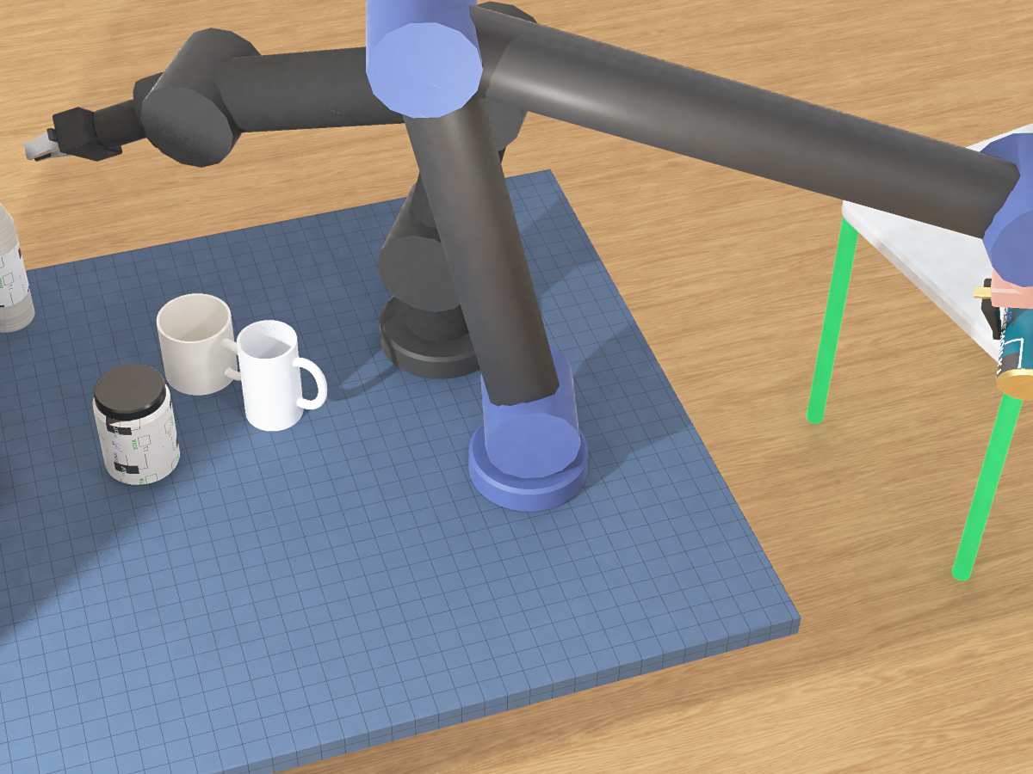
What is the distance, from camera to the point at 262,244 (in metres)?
2.269

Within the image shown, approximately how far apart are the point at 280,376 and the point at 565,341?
0.362m

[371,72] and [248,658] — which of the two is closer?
[371,72]

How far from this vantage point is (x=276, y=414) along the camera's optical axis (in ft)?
6.629

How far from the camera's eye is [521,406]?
6.142ft

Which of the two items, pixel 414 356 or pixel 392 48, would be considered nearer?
pixel 392 48

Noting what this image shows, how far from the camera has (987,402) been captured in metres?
3.030

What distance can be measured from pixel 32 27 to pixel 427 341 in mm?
2036

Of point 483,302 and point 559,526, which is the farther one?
point 559,526

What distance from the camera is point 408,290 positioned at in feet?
6.646

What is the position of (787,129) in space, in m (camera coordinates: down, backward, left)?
(-0.231, -1.617, -0.242)

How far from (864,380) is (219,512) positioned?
1.445 meters

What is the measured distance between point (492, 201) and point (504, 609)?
17.17 inches

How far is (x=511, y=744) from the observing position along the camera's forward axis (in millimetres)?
2531

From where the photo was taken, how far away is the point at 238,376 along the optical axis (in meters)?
2.062

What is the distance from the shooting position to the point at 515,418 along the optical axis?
186.7cm

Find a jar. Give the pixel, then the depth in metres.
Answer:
[135, 424], 1.907 metres

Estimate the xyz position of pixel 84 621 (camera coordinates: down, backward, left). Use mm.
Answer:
(239, -1843, 440)
